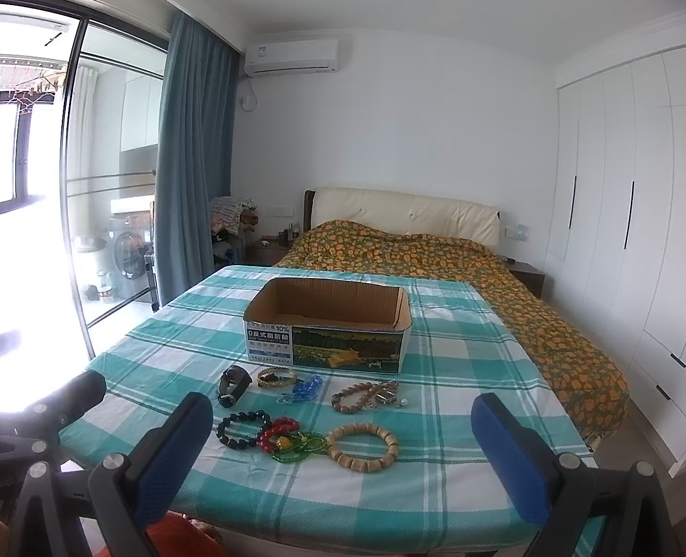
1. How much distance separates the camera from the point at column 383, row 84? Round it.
Roughly 239 centimeters from the viewpoint.
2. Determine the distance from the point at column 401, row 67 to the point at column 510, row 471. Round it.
301 centimeters or so.
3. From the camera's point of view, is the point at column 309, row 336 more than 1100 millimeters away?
nope
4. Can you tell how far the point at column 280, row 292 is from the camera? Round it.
Somewhere near 69 centimeters.
